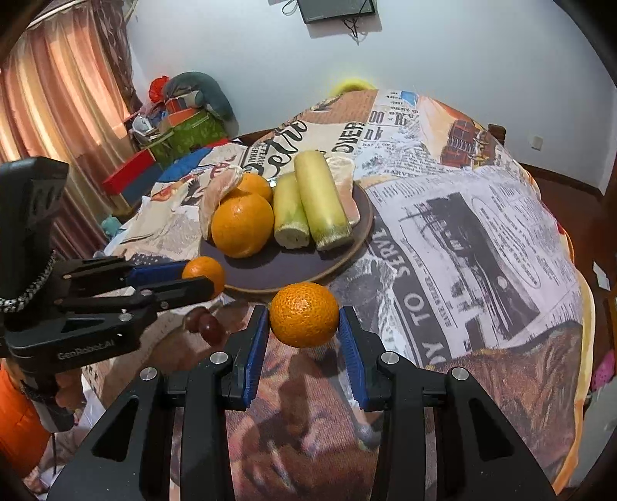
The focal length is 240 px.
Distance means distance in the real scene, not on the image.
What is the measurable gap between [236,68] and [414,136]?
1.46 meters

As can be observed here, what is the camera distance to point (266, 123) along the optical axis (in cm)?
150.1

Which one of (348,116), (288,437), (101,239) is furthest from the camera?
(101,239)

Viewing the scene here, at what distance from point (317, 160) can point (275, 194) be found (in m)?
0.06

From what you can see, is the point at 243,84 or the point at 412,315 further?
the point at 243,84

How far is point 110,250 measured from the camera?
0.71 meters

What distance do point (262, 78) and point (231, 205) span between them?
4.964ft

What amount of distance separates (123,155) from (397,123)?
182.8 centimetres

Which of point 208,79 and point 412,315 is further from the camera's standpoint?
point 208,79

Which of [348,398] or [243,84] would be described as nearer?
[348,398]

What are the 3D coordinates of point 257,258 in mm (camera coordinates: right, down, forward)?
(-44, 3, 238)

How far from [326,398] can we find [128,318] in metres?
0.12

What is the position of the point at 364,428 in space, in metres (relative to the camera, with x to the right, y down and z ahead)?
(0.038, 0.103, 0.111)

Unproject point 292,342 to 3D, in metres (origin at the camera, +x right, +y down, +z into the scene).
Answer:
(-0.005, 0.042, 0.111)

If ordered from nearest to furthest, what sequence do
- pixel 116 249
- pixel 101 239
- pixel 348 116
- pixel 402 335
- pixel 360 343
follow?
pixel 360 343 < pixel 402 335 < pixel 116 249 < pixel 348 116 < pixel 101 239

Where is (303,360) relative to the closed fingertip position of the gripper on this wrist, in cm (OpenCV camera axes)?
(0.0, 3.6, 2.4)

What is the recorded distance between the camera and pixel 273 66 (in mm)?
1146

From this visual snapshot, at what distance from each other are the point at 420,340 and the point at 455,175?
0.803 feet

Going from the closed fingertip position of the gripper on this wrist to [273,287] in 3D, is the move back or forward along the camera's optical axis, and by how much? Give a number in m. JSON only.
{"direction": "forward", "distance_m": 0.069}

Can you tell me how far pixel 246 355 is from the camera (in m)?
0.08

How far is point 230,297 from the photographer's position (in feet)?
0.69

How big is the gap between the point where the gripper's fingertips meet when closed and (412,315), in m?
0.08

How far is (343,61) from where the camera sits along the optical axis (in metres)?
1.01

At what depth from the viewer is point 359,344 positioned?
87 mm

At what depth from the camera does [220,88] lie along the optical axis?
133.3cm

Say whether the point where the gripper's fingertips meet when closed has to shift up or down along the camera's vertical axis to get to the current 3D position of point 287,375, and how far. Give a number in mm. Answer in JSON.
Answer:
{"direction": "down", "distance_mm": 44}

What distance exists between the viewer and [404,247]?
20.0 centimetres
